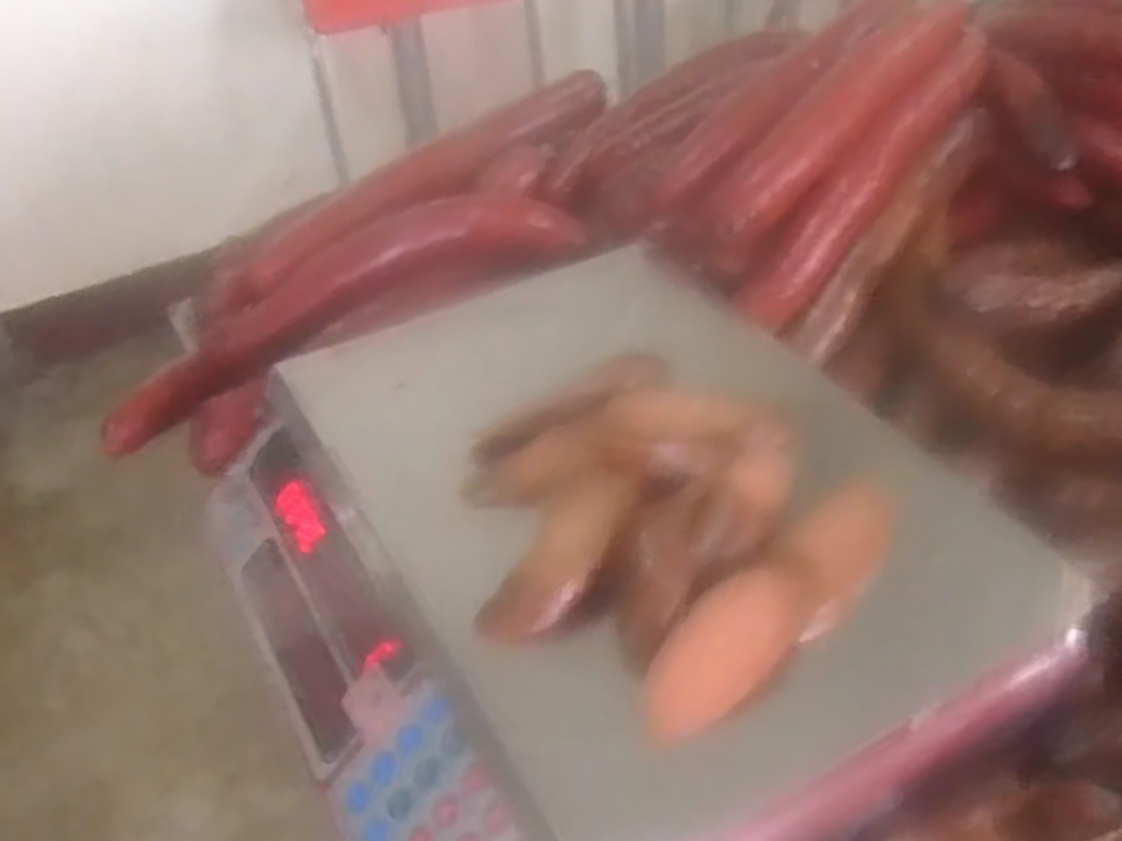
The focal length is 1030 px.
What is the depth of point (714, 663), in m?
0.391
